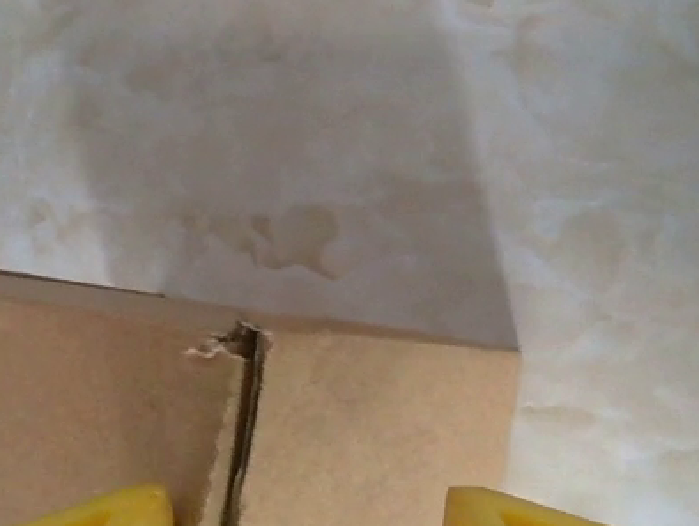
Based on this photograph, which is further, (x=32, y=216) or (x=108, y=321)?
(x=32, y=216)

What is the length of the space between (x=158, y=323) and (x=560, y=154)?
16.6cm

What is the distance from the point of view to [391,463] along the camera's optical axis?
0.139 metres

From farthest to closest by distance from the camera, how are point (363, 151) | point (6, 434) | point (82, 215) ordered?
point (82, 215) → point (363, 151) → point (6, 434)

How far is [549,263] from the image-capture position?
0.738 feet

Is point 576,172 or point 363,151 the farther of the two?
point 363,151

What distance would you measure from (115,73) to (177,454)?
27.0 centimetres

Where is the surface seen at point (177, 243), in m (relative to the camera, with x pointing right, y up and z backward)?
(-0.073, 0.008, -0.292)

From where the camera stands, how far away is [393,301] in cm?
24.6

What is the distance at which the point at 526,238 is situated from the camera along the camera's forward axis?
22.9 centimetres

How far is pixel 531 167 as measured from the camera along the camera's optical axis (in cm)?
23.1

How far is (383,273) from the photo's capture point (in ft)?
0.819

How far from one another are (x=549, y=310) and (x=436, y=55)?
0.325 feet

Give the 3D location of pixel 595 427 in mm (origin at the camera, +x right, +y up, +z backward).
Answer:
(73, -49, -213)

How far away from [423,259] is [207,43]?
14.1 centimetres

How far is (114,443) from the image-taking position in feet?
0.331

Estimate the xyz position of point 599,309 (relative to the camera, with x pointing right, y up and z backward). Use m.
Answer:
(0.076, -0.014, -0.217)

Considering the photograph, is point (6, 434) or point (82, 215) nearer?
point (6, 434)

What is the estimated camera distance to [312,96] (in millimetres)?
273

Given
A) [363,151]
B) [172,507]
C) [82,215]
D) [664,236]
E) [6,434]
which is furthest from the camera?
[82,215]

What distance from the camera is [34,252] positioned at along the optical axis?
0.332 m

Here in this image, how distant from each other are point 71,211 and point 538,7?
0.223 metres

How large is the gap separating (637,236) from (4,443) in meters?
0.181
